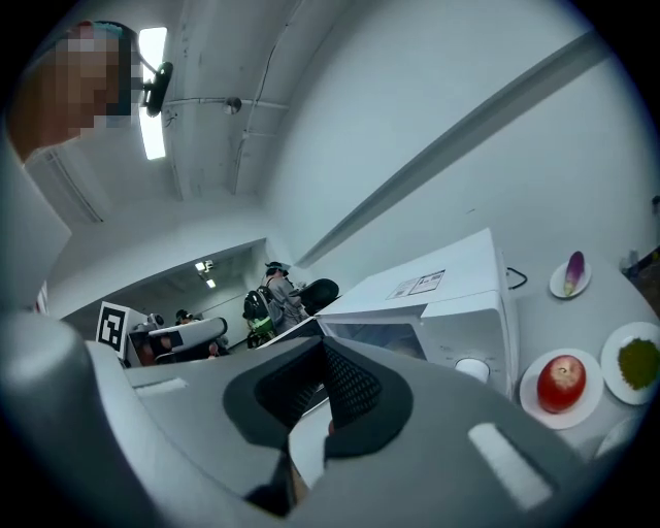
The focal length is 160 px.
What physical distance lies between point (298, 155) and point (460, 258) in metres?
1.954

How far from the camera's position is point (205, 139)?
4.620 ft

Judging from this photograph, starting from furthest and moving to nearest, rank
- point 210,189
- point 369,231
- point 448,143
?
point 210,189 → point 369,231 → point 448,143

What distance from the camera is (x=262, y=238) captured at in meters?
2.542

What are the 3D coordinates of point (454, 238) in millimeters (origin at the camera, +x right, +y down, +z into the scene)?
(938, -160, 968)

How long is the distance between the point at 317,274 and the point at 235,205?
189.4 cm

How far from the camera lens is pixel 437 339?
0.137 metres

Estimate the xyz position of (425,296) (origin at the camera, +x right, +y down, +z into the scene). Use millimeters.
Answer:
(126, 47, 180)

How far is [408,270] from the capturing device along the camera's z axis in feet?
1.135

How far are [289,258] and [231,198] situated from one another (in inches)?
60.40

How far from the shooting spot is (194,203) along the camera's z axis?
203.4 cm

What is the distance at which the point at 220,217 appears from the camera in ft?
7.340

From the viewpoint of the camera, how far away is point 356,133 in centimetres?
107.0

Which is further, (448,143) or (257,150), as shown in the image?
(257,150)

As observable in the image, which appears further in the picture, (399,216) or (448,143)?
(399,216)

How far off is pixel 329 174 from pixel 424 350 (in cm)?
158.1

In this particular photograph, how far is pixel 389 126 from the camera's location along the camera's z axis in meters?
0.873

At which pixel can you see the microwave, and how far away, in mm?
(434, 298), 161 mm
